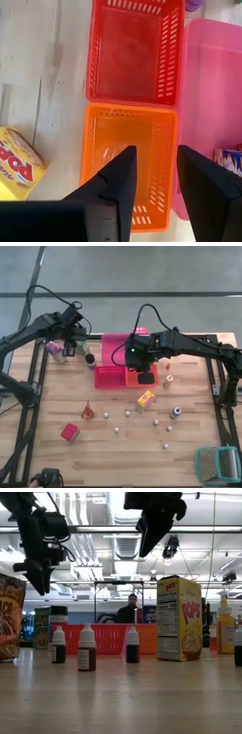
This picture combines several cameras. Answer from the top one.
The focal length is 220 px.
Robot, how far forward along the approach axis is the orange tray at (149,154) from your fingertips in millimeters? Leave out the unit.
191
